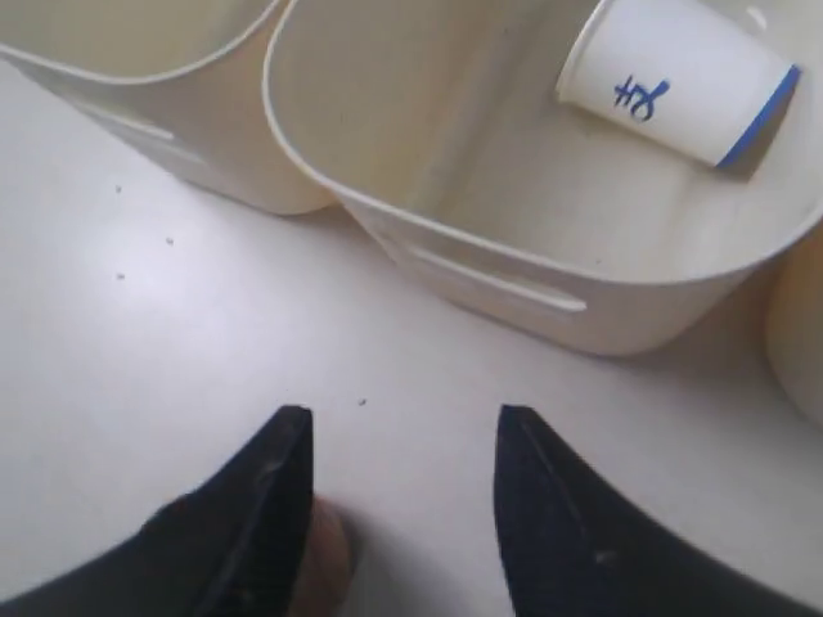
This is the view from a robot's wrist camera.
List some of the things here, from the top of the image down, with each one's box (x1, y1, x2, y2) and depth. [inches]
beige plastic bin: [0, 0, 333, 215], 8.7 in
white paper cup: [557, 0, 801, 168], 10.6 in
beige plastic bin: [264, 0, 823, 355], 13.5 in
beige plastic bin: [766, 228, 823, 425], 9.1 in
brown round object: [288, 497, 352, 617], 9.5 in

